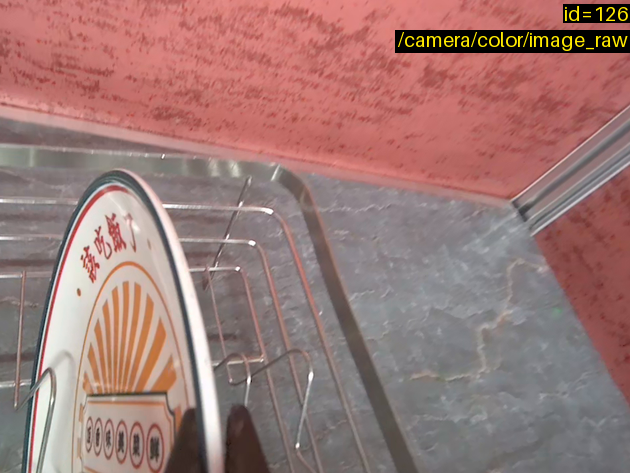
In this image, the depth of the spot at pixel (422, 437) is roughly 36.5 cm.
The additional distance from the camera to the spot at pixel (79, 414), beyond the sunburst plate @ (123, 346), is 2.9 cm.
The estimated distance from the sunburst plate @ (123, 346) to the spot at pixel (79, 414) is 5.4 cm.
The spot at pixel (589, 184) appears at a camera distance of 59.8 cm.
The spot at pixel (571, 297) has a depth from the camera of 62.2 cm.
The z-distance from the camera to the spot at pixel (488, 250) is 52.6 cm.
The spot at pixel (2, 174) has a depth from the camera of 29.4 cm.
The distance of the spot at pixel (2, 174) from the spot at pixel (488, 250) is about 47.2 cm.
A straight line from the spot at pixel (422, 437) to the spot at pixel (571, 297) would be 34.4 cm long.
